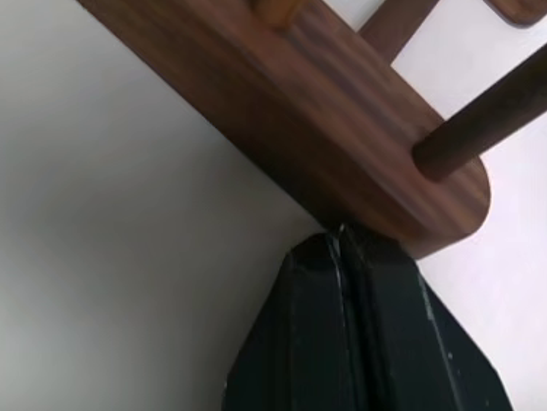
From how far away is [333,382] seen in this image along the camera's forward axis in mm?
61

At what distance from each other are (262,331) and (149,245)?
2.7cm

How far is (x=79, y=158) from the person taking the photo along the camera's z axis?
0.089 meters

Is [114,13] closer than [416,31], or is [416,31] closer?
[114,13]

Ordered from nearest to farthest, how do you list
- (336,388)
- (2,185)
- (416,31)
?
(336,388) < (2,185) < (416,31)

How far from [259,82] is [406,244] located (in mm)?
35

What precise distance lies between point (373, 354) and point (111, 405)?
3.7 centimetres

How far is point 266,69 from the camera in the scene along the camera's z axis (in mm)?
86

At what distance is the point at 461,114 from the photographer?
0.278 ft

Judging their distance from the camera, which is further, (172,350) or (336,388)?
(172,350)

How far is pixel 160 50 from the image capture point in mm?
95

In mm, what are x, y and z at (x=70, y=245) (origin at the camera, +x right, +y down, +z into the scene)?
(-30, 6, 84)

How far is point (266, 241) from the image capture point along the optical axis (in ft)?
0.322

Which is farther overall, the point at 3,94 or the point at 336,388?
the point at 3,94

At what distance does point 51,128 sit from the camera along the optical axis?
0.292 ft

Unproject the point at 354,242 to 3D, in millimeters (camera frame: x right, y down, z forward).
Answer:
(12, 6, 85)

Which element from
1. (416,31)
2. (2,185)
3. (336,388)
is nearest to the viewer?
(336,388)

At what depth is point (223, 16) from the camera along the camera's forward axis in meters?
0.086

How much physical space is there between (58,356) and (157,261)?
0.020 metres

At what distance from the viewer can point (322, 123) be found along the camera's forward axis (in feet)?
0.283

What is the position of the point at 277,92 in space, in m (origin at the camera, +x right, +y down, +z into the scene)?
(0.001, -0.017, 0.086)

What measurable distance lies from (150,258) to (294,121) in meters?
0.030
